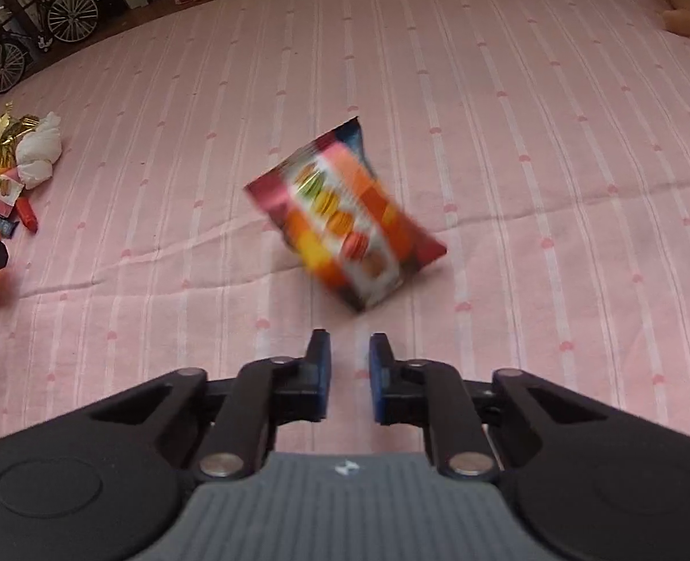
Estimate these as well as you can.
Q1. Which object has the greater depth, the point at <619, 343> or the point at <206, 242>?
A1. The point at <206, 242>

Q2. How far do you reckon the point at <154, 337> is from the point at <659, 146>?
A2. 0.29m

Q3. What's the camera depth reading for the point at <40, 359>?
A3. 0.20m

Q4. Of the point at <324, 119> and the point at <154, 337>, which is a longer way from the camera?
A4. The point at <324, 119>

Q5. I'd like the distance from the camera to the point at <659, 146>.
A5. 0.19m

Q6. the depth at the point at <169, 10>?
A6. 0.34m

